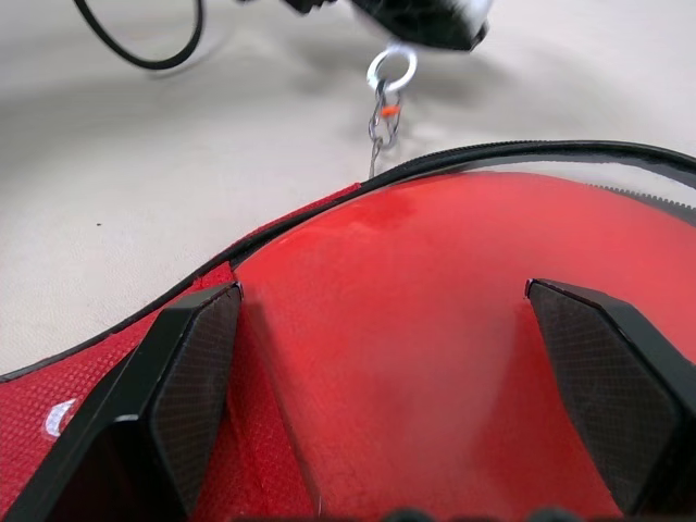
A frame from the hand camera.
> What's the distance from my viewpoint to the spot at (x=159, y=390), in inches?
~2.4 inches
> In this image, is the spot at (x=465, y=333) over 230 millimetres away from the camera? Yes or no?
No
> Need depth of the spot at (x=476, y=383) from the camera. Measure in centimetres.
~9.1 centimetres
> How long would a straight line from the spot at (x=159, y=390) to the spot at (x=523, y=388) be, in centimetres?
~7.2 centimetres
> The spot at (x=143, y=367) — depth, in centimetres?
~6.4 centimetres
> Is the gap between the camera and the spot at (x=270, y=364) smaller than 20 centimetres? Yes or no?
Yes
